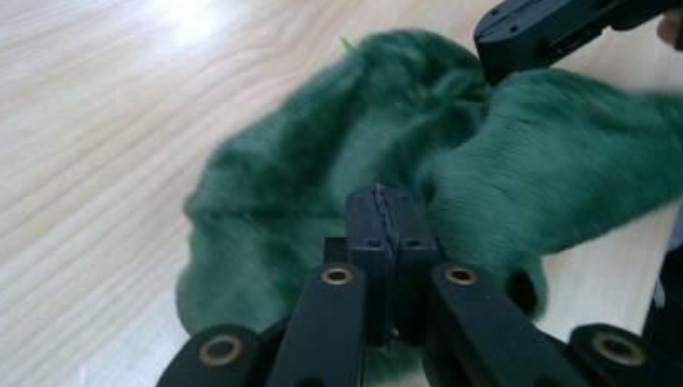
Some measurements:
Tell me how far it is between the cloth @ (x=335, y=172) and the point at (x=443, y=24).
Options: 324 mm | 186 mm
186 mm
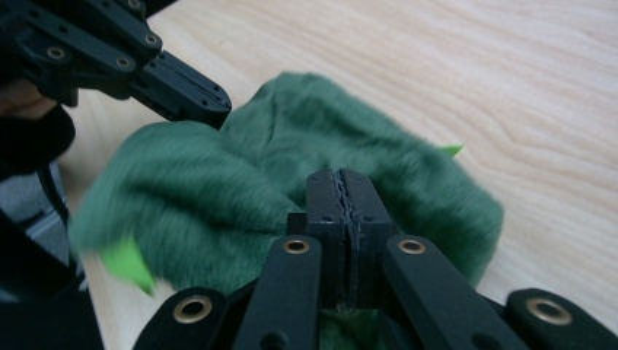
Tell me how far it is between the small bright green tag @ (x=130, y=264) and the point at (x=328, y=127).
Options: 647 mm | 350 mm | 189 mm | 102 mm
102 mm
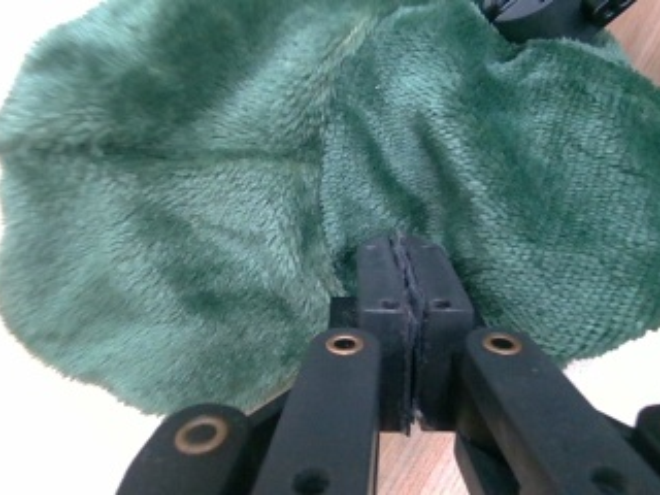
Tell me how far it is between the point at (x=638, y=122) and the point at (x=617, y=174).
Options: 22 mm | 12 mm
12 mm
